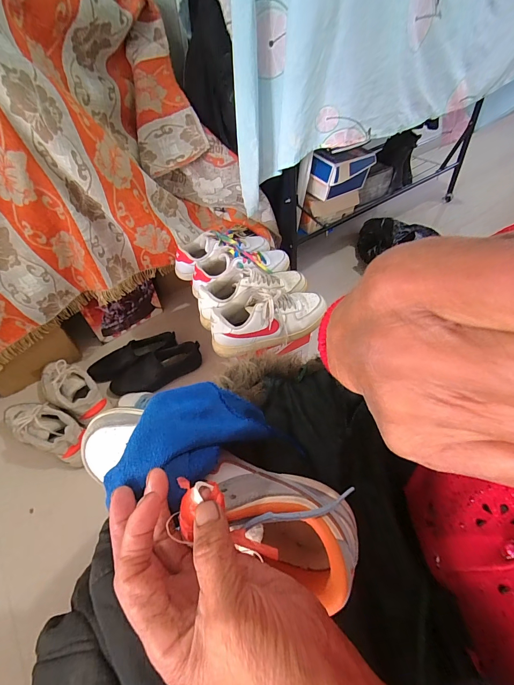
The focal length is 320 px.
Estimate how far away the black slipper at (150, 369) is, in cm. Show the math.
Edges: (113, 393), (200, 347)
Actual size parallel to the image plane ≈ 26.8 cm
Apparent size = √((200 - 113)² + (393 - 347)²) = 98 px
Depth = focal length · actual size / apparent size = 320 · 26.8 / 98 = 87.5 cm
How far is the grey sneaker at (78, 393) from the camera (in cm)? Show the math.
Edges: (43, 369), (103, 410)
Actual size parallel to the image plane ≈ 17.2 cm
Apparent size = √((103 - 43)² + (410 - 369)²) = 73 px
Depth = focal length · actual size / apparent size = 320 · 17.2 / 73 = 75.4 cm
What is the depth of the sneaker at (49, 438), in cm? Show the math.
Edges: (5, 410), (80, 446)
Actual size parallel to the image plane ≈ 18.3 cm
Apparent size = √((80 - 5)² + (446 - 410)²) = 83 px
Depth = focal length · actual size / apparent size = 320 · 18.3 / 83 = 70.6 cm
